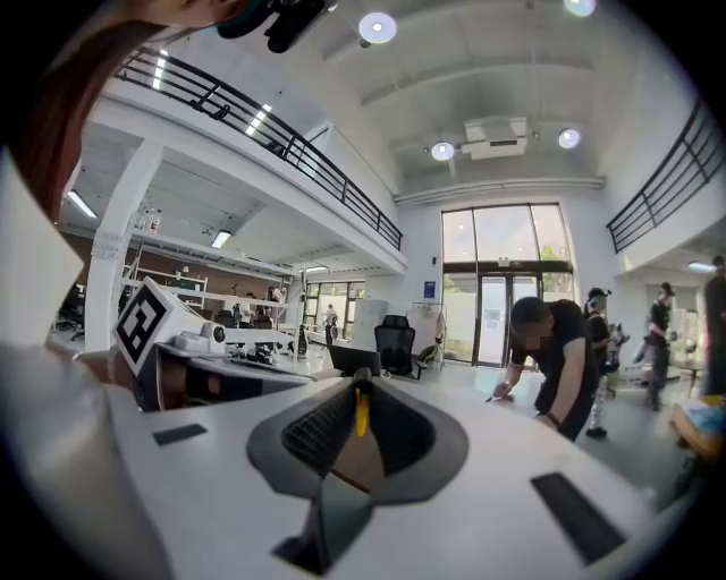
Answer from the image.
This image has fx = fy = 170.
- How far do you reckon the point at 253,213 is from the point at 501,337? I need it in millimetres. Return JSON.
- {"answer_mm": 5693}
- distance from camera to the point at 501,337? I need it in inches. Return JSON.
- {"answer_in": 135.5}
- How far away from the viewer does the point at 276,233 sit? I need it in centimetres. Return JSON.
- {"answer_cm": 294.0}
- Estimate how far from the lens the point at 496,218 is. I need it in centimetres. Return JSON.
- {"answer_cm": 384.8}
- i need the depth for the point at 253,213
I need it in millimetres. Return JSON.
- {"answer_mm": 2258}
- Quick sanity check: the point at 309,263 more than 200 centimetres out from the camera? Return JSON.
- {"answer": true}
